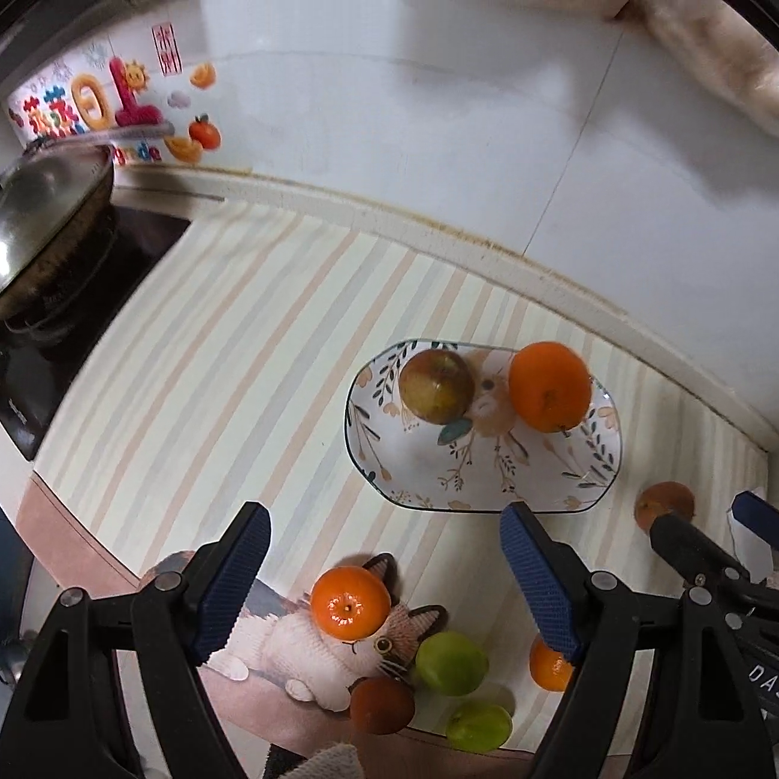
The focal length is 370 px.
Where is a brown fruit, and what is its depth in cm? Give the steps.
Position in the image: (435, 382)
Edge pixels: (409, 360), (465, 411)
Apparent size = √((465 − 409)² + (411 − 360)²) = 76 px
Real size ≈ 6.2 cm
Depth = focal length × real size / apparent size = 370 × 6.2 / 76 = 30.2 cm
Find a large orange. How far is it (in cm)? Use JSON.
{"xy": [548, 380], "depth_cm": 28.4}
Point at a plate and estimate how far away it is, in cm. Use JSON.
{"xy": [485, 461], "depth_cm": 32.8}
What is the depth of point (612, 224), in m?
0.27
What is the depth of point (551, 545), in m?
0.09
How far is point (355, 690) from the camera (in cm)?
23.7
